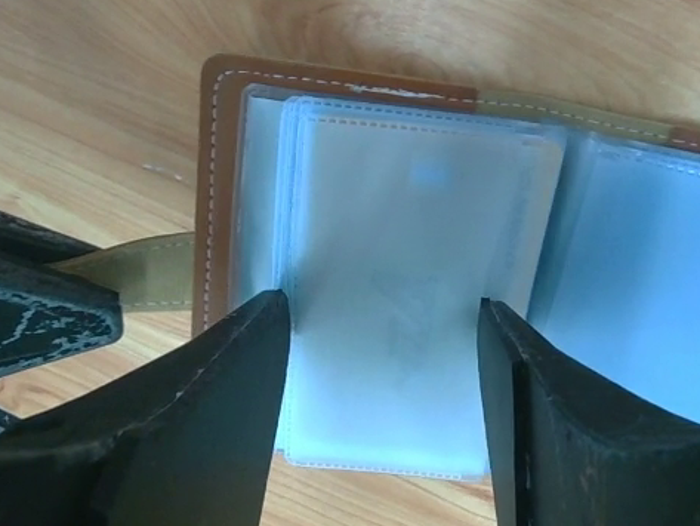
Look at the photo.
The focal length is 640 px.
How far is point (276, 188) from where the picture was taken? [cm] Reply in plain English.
The estimated depth of point (276, 188) from the camera is 14.5 cm.

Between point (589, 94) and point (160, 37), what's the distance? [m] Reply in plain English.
In the real scene, point (589, 94) and point (160, 37) are separated by 0.110 m, point to point.

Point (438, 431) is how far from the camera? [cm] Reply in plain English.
Point (438, 431) appears at a camera distance of 16.1 cm.

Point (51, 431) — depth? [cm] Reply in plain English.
Relative to the camera, point (51, 431) sits at a depth of 7.3 cm.

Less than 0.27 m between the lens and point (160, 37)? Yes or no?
yes

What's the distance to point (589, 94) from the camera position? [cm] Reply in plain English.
Point (589, 94) appears at a camera distance of 13.3 cm.

